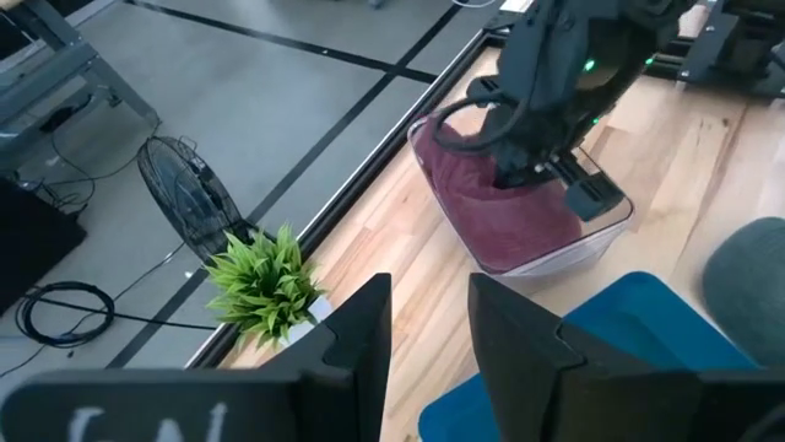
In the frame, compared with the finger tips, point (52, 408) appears lower.
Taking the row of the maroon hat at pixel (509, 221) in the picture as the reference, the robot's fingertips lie below it.
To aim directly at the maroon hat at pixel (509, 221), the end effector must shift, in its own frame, down.
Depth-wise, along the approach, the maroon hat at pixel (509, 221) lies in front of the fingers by 0.28 metres.
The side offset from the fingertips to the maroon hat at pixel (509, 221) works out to 0.10 metres right.
